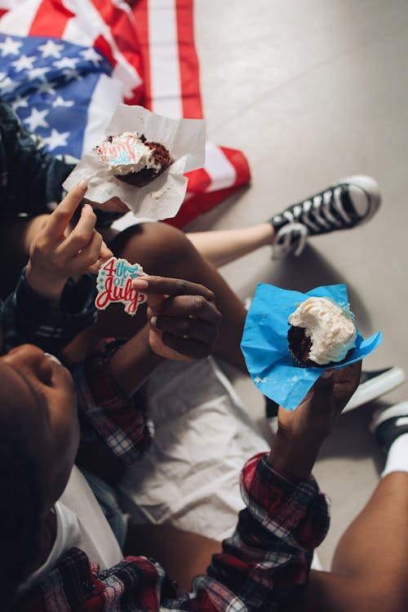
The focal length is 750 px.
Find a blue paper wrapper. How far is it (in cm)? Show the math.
Position in the image: (275, 343)
Edges: (267, 396), (308, 291)
Size in the image = sqrt((308 - 267)^2 + (396 - 291)^2) = 113 px
Physical size ≈ 10.8 cm
Distance = focal length * physical size / size in the image = 750 * 10.8 / 113 = 71.7 cm
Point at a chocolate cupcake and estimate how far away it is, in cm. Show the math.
Position in the image: (134, 157)
Edges: (96, 148), (168, 166)
Size in the image = sqrt((168 - 96)^2 + (166 - 148)^2) = 74 px
Physical size ≈ 7.5 cm
Distance = focal length * physical size / size in the image = 750 * 7.5 / 74 = 76.0 cm
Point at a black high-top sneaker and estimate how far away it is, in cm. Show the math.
Position in the image: (325, 213)
Edges: (273, 240), (378, 187)
Size in the image = sqrt((378 - 273)^2 + (240 - 187)^2) = 118 px
Physical size ≈ 18.1 cm
Distance = focal length * physical size / size in the image = 750 * 18.1 / 118 = 115.0 cm
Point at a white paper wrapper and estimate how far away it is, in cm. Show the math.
Position in the image: (161, 186)
Edges: (67, 189), (204, 132)
Size in the image = sqrt((204 - 67)^2 + (189 - 132)^2) = 148 px
Physical size ≈ 15.3 cm
Distance = focal length * physical size / size in the image = 750 * 15.3 / 148 = 77.5 cm
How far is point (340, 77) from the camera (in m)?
1.306
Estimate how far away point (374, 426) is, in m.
1.051
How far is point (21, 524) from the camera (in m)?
0.574
